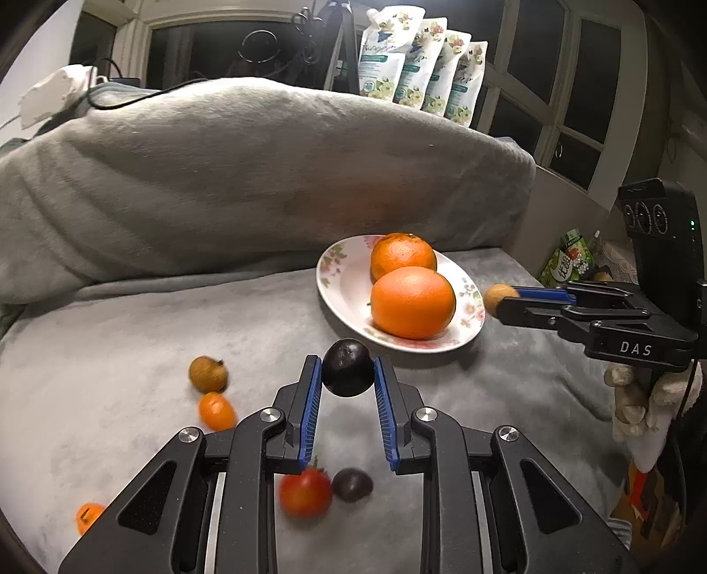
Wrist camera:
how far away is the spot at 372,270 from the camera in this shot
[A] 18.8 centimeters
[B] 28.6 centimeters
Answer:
B
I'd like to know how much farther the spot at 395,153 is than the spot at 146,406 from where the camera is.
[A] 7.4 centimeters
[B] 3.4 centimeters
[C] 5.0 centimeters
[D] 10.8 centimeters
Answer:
D
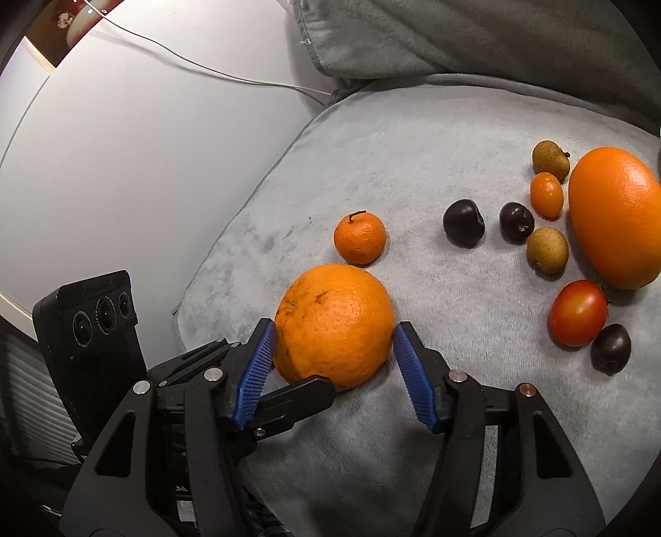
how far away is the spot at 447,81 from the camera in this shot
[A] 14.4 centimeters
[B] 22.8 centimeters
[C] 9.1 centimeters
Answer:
B
